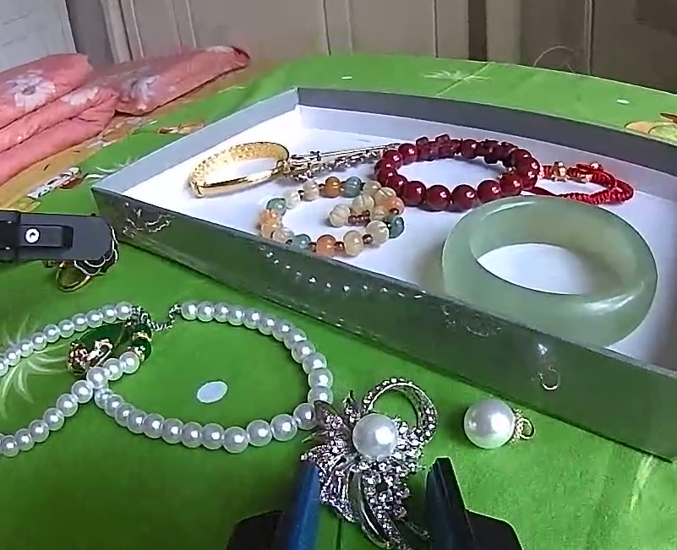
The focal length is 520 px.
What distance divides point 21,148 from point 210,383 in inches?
50.09

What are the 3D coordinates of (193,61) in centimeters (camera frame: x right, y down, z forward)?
(-43.2, -64.5, 142.4)

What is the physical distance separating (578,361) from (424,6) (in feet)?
4.08

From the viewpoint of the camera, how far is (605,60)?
3.253ft

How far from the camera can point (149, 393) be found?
0.556ft

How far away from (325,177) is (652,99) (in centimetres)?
33.7

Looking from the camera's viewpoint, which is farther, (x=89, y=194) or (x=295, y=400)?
(x=89, y=194)

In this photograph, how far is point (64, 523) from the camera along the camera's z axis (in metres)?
0.13

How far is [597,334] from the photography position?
145mm

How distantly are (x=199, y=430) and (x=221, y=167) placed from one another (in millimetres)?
214

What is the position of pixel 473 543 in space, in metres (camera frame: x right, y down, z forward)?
(0.023, 0.046, 0.080)

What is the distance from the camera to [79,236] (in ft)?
0.66

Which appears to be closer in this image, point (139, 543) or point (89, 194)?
point (139, 543)

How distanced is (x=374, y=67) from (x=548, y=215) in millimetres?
415

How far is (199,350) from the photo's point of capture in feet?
0.60

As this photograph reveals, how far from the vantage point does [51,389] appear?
17.9cm

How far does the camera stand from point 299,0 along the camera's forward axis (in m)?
1.33

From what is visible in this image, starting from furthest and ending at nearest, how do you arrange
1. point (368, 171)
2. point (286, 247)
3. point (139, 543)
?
point (368, 171), point (286, 247), point (139, 543)

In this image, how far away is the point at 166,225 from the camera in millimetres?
218

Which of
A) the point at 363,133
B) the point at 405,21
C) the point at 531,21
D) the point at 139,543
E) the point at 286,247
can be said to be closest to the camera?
the point at 139,543

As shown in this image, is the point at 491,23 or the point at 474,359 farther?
the point at 491,23

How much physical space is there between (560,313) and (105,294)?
0.639 feet

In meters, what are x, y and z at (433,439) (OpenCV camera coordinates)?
(0.026, 0.045, 0.137)
